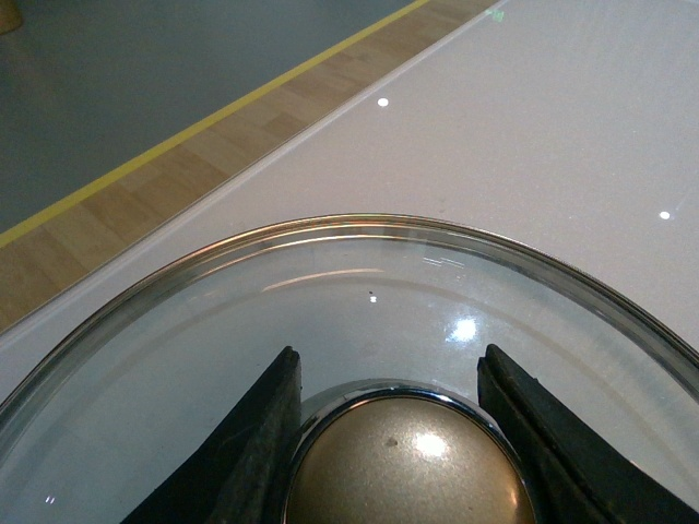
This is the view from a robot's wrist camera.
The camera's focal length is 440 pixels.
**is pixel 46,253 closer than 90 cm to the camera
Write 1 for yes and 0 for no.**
0

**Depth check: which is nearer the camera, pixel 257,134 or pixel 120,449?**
Pretty sure it's pixel 120,449.

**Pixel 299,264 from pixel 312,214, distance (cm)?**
It's about 4.9 cm.

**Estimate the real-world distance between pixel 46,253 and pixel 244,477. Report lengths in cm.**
About 144.1 cm.

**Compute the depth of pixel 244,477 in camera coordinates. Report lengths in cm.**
Roughly 6.2 cm from the viewpoint.

